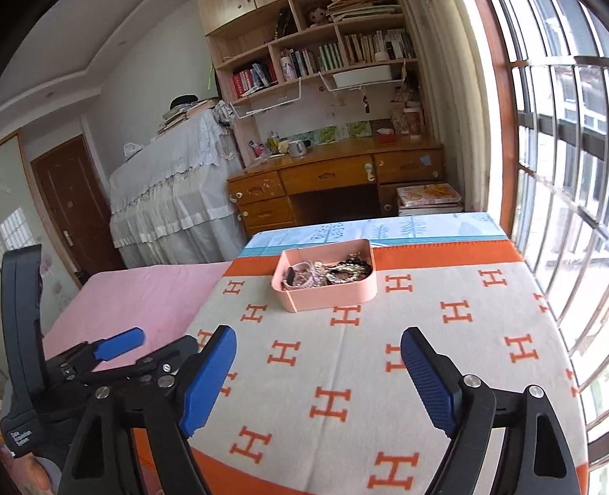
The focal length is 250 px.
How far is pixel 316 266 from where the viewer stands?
1.646 feet

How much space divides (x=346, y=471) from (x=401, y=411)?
9.6 cm

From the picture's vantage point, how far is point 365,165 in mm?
1163

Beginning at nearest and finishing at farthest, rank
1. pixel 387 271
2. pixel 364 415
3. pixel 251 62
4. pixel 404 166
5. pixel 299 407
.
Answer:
pixel 364 415 → pixel 299 407 → pixel 387 271 → pixel 404 166 → pixel 251 62

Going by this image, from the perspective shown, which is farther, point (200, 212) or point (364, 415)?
point (200, 212)

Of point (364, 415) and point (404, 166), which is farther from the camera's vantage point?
point (404, 166)

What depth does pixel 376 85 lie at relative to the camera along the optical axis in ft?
4.402

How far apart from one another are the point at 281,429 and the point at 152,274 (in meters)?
1.121

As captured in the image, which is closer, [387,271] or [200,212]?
[387,271]

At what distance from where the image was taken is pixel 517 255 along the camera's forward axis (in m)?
0.357

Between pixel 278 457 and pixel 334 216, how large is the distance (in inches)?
62.15

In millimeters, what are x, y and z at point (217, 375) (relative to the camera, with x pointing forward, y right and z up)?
(89, -37, -52)

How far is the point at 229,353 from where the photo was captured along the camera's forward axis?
4.12 inches

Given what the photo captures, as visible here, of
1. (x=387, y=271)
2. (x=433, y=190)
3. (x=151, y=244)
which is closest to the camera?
(x=387, y=271)

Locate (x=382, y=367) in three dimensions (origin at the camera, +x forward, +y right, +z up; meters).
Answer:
(0.284, 0.101, -0.156)

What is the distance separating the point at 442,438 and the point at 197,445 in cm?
31.5

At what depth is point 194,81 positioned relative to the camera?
1485mm

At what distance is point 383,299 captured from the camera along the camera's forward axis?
1.271 ft

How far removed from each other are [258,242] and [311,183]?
705mm

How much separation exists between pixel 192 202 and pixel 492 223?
1557 mm

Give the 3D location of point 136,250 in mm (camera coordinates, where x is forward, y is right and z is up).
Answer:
(1941, -1585, -1)

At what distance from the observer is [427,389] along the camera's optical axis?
7.7cm

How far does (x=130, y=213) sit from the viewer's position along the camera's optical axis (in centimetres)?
176.1
